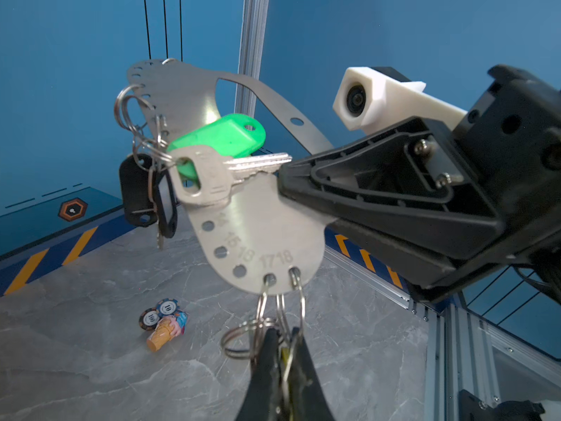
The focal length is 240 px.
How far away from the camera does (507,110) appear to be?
3.51 inches

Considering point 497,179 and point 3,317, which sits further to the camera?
point 3,317

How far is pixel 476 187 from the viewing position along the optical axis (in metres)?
0.088

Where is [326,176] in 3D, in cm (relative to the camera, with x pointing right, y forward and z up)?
(2.1, 10.6, 1.4)

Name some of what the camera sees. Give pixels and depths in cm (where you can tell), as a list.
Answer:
- green tag [225, 137]: 10.4 cm
- keyring [258, 234]
- split rings [244, 337]
- black tag [135, 190]
- keys [211, 171]: 8.9 cm

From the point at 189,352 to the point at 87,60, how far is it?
479mm

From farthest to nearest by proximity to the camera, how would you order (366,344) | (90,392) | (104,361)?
(366,344)
(104,361)
(90,392)

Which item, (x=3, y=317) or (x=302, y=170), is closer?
(x=302, y=170)

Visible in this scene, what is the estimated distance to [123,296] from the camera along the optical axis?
1.518ft

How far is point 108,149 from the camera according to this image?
465 millimetres

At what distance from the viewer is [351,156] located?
0.107m

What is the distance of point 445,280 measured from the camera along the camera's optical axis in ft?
0.354

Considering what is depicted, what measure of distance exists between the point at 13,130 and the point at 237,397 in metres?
0.501

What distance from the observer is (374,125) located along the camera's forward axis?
16.7 centimetres

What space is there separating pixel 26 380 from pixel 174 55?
1.854 ft

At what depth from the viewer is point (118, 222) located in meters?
0.550

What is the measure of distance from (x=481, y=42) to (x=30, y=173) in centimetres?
79.2

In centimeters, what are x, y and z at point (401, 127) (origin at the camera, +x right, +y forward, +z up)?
(6.1, 11.6, 3.9)
